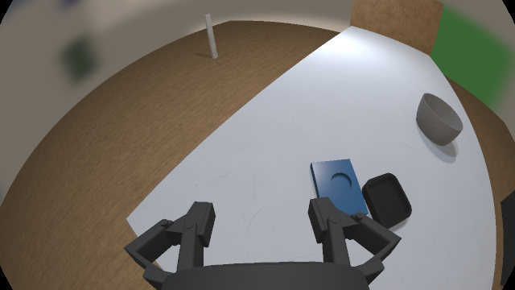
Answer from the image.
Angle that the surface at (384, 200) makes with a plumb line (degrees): 90
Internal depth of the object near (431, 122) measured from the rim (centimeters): 5.1
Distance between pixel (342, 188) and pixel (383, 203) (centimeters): 6.2
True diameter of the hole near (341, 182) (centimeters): 2.9
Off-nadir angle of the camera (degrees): 41
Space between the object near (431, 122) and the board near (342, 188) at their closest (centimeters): 21.4
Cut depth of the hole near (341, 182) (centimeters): 0.5
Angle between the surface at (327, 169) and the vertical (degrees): 90
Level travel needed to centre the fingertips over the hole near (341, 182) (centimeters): 11.3
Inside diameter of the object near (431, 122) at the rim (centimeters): 11.3
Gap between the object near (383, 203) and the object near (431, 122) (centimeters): 16.8
